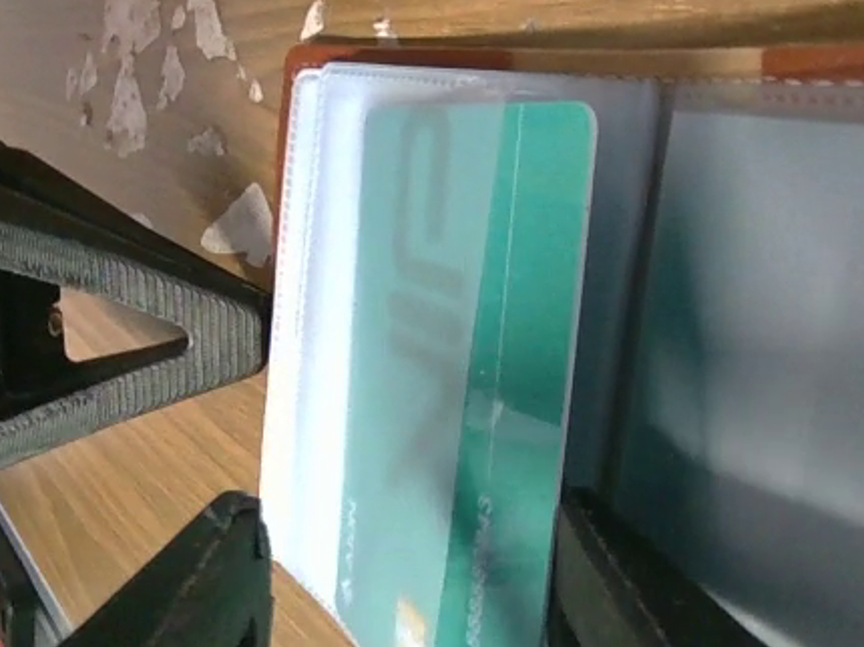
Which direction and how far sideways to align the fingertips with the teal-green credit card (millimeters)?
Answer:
Just about 9 mm right.
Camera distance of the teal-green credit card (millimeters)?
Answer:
Roughly 102 mm.
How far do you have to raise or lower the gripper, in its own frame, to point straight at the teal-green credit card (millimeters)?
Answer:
36 mm up relative to the gripper axis.
